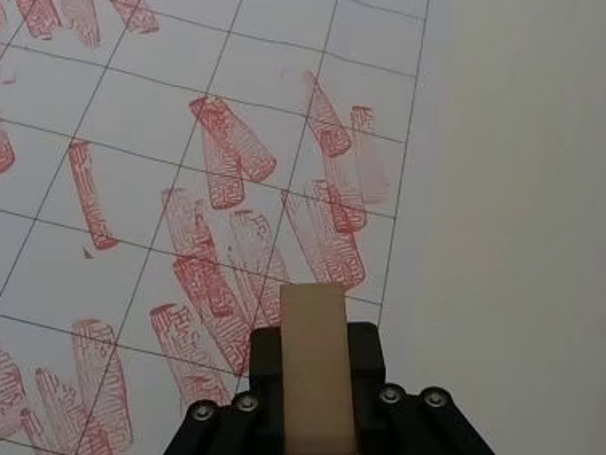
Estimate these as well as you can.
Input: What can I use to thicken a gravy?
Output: flour or cornstarch
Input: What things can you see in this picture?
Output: gridded paper, red stamped marks, black gripper, tan block
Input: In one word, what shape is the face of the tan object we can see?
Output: Rectangle
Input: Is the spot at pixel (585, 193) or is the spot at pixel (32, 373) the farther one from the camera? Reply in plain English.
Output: The spot at pixel (585, 193), I'd say.
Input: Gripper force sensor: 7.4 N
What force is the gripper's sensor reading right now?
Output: The gripper force sensor reads 7.4 N.
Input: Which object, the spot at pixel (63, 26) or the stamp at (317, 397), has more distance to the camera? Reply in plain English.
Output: The spot at pixel (63, 26) lies farther out.
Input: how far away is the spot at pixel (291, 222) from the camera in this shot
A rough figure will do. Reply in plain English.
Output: Somewhere near 23 centimetres.
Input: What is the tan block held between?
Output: the black gripper's jaws
